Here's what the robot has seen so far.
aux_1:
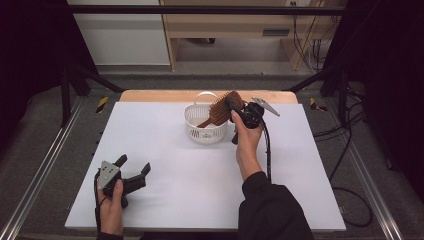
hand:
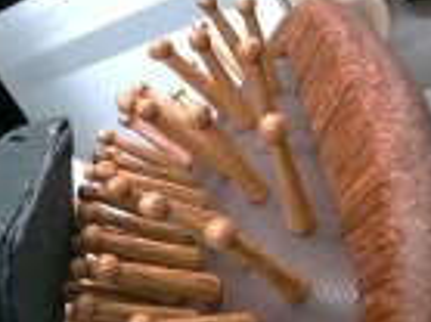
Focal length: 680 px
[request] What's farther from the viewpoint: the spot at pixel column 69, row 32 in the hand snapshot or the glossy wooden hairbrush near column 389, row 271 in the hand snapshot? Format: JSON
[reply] {"result": "spot at pixel column 69, row 32 in the hand snapshot"}
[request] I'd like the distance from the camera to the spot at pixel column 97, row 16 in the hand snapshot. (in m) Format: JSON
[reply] {"result_m": 1.46}
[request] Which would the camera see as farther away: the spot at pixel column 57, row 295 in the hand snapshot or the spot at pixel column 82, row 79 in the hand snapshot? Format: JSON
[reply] {"result": "spot at pixel column 82, row 79 in the hand snapshot"}
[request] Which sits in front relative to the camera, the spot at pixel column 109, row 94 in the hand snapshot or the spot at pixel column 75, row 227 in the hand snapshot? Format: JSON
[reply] {"result": "spot at pixel column 75, row 227 in the hand snapshot"}
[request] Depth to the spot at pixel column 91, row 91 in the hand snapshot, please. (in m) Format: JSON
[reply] {"result_m": 1.59}
